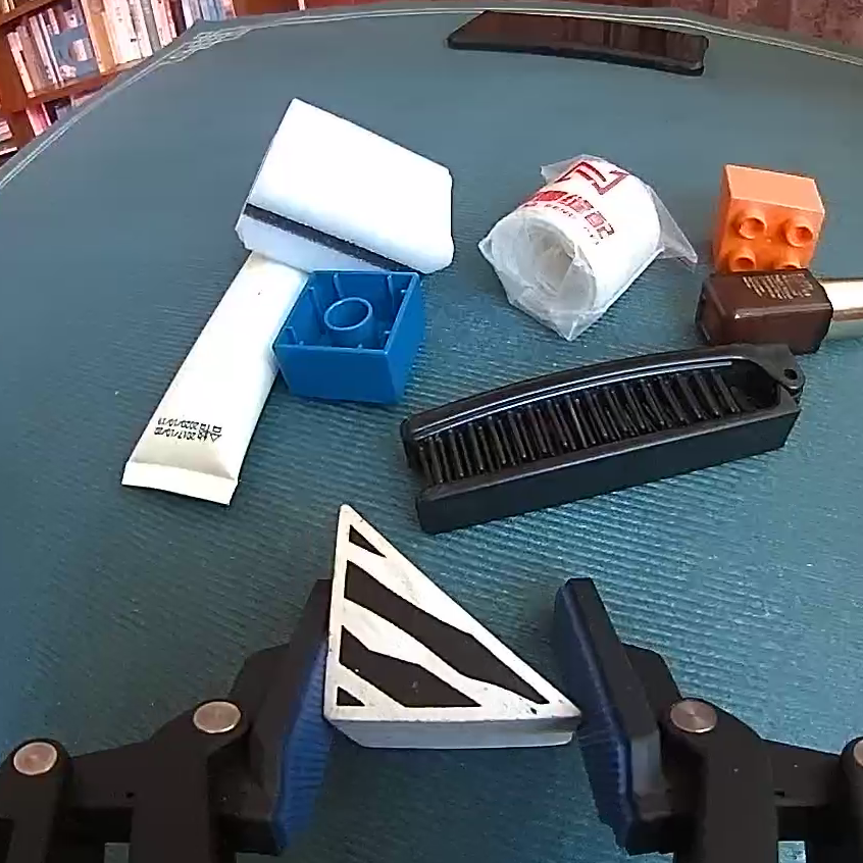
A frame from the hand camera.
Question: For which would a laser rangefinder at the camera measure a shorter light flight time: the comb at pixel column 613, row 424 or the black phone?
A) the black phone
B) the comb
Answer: B

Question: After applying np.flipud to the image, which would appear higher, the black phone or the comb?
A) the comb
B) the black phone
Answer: A

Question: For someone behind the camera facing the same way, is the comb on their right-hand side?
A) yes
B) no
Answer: A

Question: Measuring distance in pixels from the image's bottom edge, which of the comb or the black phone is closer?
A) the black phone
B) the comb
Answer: B

